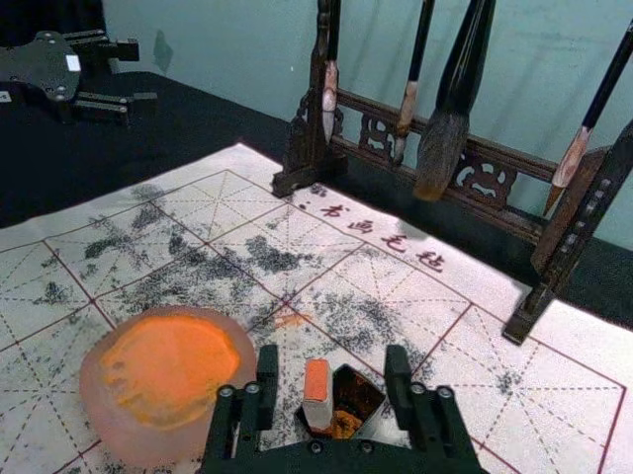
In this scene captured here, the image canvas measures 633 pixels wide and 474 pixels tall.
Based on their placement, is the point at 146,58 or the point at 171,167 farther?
the point at 146,58

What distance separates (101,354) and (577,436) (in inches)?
10.84

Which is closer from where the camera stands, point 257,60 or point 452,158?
point 452,158

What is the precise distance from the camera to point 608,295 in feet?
0.988

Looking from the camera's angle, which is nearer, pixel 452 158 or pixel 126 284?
pixel 452 158

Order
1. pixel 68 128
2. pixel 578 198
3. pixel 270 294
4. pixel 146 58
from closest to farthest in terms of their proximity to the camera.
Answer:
pixel 578 198 → pixel 270 294 → pixel 68 128 → pixel 146 58

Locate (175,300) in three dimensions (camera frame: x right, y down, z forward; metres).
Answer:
(-0.101, 0.047, 0.285)

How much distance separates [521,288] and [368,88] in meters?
0.288

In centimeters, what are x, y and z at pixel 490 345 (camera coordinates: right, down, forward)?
(11.9, 7.3, 26.1)

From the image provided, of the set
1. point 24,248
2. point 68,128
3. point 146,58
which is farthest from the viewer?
point 146,58

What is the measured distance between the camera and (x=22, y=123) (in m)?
0.523

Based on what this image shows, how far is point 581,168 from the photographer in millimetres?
234

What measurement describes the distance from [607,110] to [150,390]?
399 mm

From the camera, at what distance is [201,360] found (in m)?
0.225

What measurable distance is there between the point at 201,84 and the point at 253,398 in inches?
25.53

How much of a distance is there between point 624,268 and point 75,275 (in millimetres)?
450

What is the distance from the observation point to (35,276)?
297 millimetres

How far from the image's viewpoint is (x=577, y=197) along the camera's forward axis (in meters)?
0.240

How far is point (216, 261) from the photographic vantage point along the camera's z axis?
321 mm

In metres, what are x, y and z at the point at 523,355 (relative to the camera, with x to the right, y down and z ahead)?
(0.139, 0.078, 0.256)

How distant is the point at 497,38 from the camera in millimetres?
353

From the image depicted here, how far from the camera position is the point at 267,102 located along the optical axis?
58.2 centimetres

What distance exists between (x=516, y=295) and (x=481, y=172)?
9.9 centimetres
